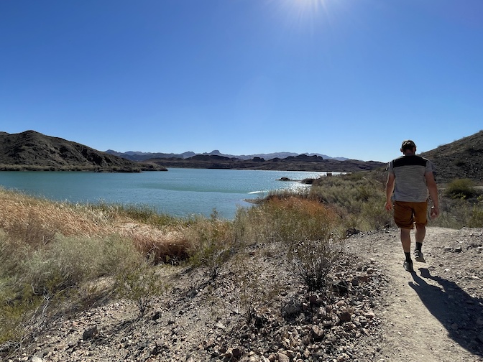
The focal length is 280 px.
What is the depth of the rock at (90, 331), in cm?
358.8
